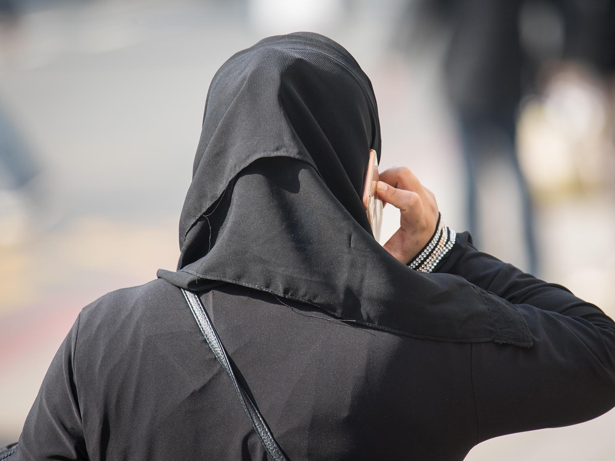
[request] Order the spot at (x=490, y=390) and the sparkling beaded bracelet at (x=434, y=248) by distance to the camera: which is closest? Answer in a sentence.
[reply] The spot at (x=490, y=390) sits closer.
[request] Check if the smartphone is closer to camera than the black headscarf.
[reply] No
[request] How long would a straight line from the black headscarf at (x=312, y=198) to the sparkling beaded bracelet at (x=434, y=248) be? Answer in a sentence.
[reply] It comes to 10.5 in.
[request] What's the depth of the spot at (x=206, y=178) in this frame? Answer in a sentence.
[reply] I'd say 26.9 in.
[request] dist the spot at (x=159, y=392) to the smartphone at (x=371, y=195)? Tell me briefly.
[reply] About 13.4 in.
[request] please estimate depth for the spot at (x=159, y=392)
Answer in a sentence.
[reply] The spot at (x=159, y=392) sits about 25.2 in away.
[request] How far into the scene is the spot at (x=257, y=134), counting from the camera? Tell me briefly.
[reply] 25.8 in from the camera.
